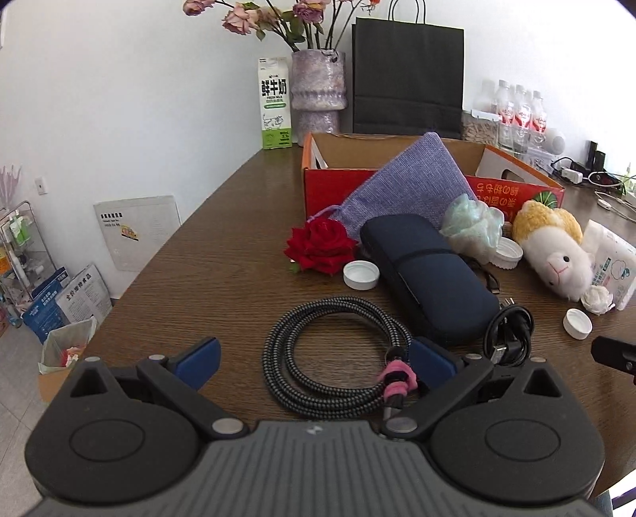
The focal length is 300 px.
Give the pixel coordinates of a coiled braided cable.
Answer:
(286, 382)

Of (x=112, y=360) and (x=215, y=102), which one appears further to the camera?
(x=215, y=102)

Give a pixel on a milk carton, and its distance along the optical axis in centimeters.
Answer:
(274, 103), 62.6 centimeters

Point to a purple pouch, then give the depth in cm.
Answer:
(406, 191), 26.8 cm

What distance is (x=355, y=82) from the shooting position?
0.571 meters

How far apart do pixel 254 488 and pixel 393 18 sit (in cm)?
77.3

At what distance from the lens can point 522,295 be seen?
0.727 feet

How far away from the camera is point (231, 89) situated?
27.37 inches

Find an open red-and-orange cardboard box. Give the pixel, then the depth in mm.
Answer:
(330, 187), 279 mm

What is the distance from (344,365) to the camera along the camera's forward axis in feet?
0.590

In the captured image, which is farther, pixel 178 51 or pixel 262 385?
pixel 178 51

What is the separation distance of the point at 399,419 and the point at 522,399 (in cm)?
3.6

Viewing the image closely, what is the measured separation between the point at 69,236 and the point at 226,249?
131.1 centimetres

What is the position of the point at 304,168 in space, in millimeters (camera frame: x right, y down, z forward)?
(-10, -93, 274)

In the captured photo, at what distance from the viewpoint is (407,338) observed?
0.575ft

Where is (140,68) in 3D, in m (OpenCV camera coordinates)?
(-0.543, -0.614, 0.648)

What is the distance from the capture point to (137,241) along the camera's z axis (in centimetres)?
101.7

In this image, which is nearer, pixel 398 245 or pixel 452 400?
pixel 452 400

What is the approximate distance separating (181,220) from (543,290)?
3.331ft

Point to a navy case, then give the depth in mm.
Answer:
[429,275], 203 mm

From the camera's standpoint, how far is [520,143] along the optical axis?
0.572 meters

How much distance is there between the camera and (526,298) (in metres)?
0.218
